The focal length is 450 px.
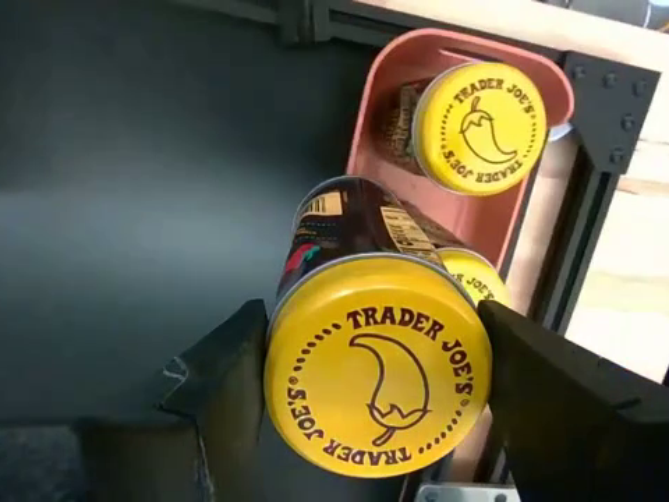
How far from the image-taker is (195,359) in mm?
76

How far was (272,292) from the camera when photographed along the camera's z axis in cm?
29.7

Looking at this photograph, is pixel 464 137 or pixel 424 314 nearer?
pixel 424 314

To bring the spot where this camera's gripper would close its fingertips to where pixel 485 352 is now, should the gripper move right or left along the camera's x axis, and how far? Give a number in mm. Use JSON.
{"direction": "right", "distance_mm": 19}

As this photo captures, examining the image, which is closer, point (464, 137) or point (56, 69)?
point (464, 137)

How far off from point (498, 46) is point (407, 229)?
5.66 inches

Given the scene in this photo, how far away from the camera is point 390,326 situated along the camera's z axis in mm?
88

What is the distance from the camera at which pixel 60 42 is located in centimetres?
24.4

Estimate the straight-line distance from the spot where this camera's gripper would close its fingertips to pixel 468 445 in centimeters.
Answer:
27.9

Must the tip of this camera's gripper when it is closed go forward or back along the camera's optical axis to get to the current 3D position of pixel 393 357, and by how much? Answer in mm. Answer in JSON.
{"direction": "back", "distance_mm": 19}

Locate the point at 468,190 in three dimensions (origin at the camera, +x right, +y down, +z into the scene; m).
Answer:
(0.053, -0.024, 0.178)

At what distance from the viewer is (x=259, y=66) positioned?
0.842 feet

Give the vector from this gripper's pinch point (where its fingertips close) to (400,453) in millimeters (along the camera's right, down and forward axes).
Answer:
(2, 25, -14)

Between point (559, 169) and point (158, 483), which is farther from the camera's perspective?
point (559, 169)

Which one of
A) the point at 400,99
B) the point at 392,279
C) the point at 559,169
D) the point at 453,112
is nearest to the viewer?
the point at 392,279

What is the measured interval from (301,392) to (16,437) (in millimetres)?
60

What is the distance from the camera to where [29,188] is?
0.264 m

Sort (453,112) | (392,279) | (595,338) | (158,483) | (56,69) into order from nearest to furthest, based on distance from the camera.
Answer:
(158,483), (392,279), (453,112), (56,69), (595,338)

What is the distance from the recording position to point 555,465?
0.072m

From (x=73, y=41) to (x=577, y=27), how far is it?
288 mm

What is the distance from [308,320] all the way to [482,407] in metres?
0.041

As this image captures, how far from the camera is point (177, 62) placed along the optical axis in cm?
25.2

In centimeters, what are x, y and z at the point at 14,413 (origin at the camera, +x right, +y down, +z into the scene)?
(-21.5, 10.9, 30.5)

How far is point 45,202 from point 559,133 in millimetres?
309

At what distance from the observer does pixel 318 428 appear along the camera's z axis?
9.3 cm

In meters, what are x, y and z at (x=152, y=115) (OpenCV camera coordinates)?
(-0.104, -0.078, 0.259)
